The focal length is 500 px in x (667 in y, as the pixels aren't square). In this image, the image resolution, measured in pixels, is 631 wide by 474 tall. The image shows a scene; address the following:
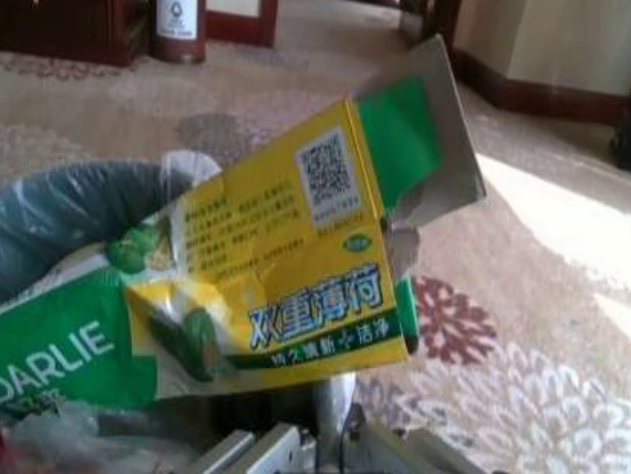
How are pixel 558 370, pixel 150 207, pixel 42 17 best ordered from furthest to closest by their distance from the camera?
pixel 42 17
pixel 558 370
pixel 150 207

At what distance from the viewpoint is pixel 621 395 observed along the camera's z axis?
845 mm

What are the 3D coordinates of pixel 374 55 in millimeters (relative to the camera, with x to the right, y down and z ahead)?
(291, -673, 2512)

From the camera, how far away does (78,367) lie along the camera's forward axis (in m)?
0.162

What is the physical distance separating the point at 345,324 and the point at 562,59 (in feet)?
7.572

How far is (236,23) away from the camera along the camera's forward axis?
2.249 metres

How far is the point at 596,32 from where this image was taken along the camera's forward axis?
83.43 inches

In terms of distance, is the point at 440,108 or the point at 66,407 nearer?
the point at 440,108

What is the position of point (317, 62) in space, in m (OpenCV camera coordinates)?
(0.008, -0.584, 2.246)

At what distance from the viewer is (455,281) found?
1.025m

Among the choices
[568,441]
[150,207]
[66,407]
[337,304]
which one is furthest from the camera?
[568,441]

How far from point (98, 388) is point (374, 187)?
10.5cm

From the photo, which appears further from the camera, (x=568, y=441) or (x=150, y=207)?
(x=568, y=441)

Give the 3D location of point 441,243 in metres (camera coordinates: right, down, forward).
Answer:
(0.284, 0.011, 1.137)

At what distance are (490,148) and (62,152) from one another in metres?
1.311

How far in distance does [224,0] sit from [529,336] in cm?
178.5

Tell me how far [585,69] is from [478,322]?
64.07 inches

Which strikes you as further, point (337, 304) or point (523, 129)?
point (523, 129)

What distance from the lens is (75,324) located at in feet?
0.516

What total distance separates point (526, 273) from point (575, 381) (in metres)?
0.275

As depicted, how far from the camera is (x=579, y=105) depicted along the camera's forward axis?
7.214ft

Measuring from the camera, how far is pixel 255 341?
15.1 centimetres

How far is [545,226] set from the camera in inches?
51.22
